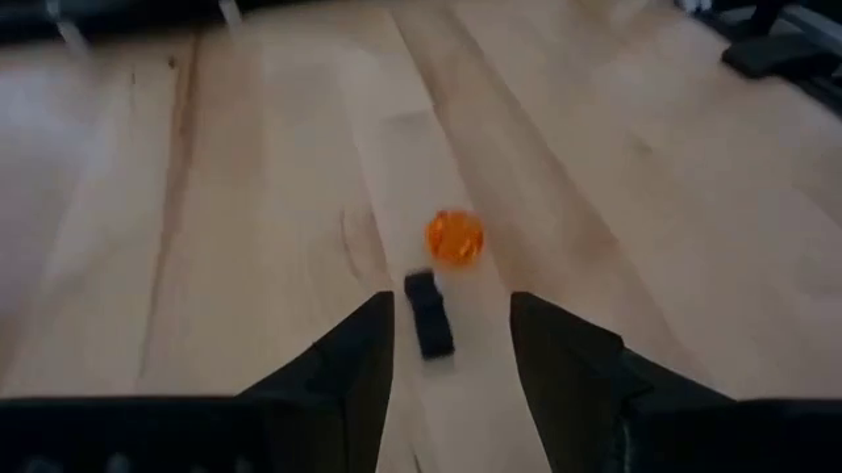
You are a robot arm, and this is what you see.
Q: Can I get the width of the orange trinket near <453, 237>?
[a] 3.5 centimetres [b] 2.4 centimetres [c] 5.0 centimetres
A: b
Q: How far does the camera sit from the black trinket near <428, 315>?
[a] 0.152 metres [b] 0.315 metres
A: a
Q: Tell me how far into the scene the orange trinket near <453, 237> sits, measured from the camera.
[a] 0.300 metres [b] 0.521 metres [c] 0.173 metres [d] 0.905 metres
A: c
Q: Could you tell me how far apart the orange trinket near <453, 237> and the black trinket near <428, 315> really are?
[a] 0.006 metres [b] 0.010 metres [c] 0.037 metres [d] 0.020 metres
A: c
